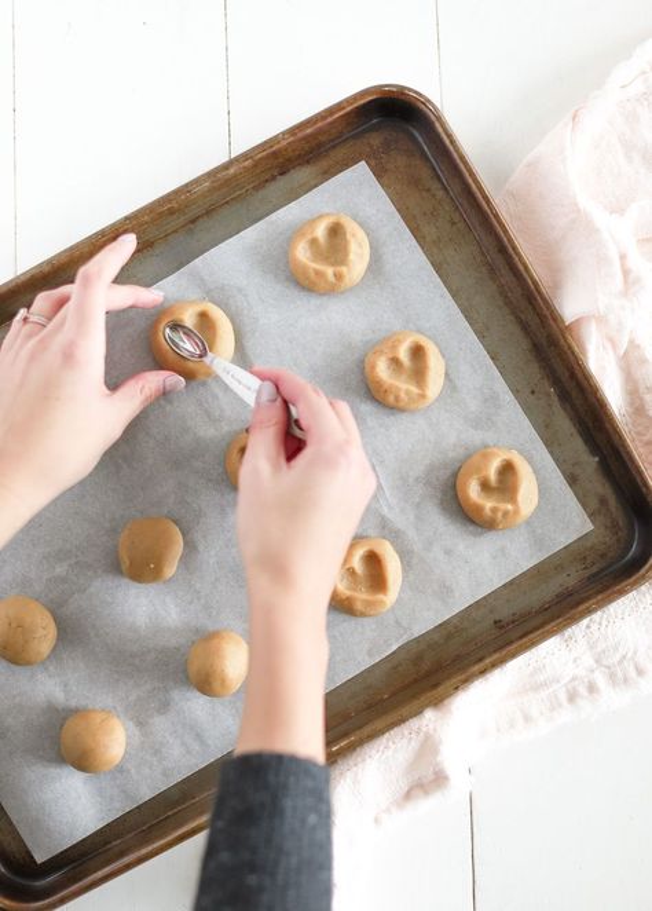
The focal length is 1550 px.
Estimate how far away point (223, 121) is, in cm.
99.4
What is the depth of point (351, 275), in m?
0.908
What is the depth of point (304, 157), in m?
0.927
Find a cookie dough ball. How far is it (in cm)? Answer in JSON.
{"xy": [204, 326], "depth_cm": 90.4}
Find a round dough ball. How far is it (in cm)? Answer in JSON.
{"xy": [367, 578], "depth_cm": 89.7}
